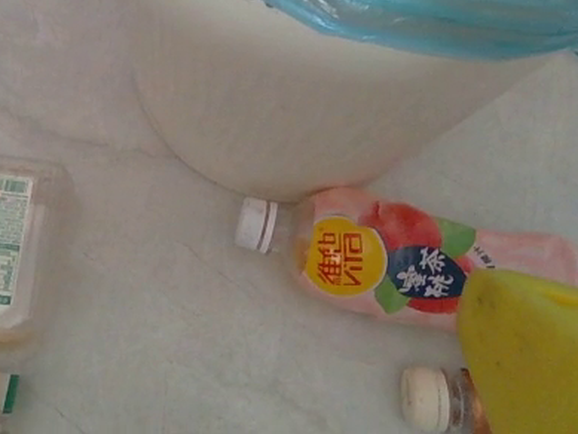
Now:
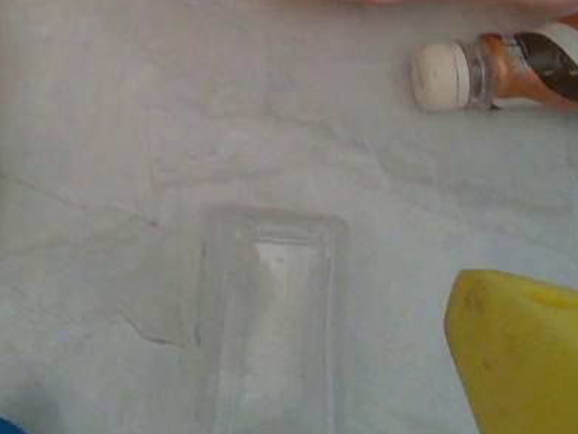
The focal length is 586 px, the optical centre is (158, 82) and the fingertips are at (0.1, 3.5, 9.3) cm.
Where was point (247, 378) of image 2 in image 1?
out of view
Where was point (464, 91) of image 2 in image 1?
[444, 419]
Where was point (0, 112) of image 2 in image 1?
[48, 333]
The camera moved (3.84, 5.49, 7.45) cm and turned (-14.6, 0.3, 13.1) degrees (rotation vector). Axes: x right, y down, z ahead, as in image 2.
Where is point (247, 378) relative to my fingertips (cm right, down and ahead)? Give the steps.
In image 1: out of view, so can't triangulate
Estimated depth ≈ 26.8 cm
Right of the camera ≈ 4.1 cm
Down from the camera ≈ 13.7 cm
Offset = (right, down, depth) − fingertips = (4.1, 13.7, 26.8) − (0.1, 3.5, 9.3) = (4.0, 10.2, 17.5) cm
Would closing now pinch that exact spot? no
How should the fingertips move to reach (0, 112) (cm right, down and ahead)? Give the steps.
In image 1: (48, 333)
Lens distortion: small
Corrected for the turn = (48, 333) rotated by (14.6, -0.3, -13.1) degrees = (92, 189)
Parallax in x = 92 − 0 = 92 px
Pixels from centre = 92 − 158 = -66 px
Depth = (focal length × move right − pixels from centre × move ahead) ÷ parallax = (586 × 3.84 − (-66) × 7.45) ÷ 92 = (2250.24 − (-491.7)) ÷ 92 = 2741.94 ÷ 92 = 29.8 cm
Right of the camera = (x − centre x) × depth ÷ focal length = (0 − 158) × 29.8 ÷ 586 = -8.0 cm
Down from the camera = (y − centre y) × depth ÷ focal length = (112 − 82) × 29.8 ÷ 586 = 1.5 cm
Offset = (right, down, depth) − fingertips = (-8.0, 1.5, 29.8) − (0.1, 3.5, 9.3) = (-8.1, -2.0, 20.5) cm
Would closing now pinch that exact spot? no
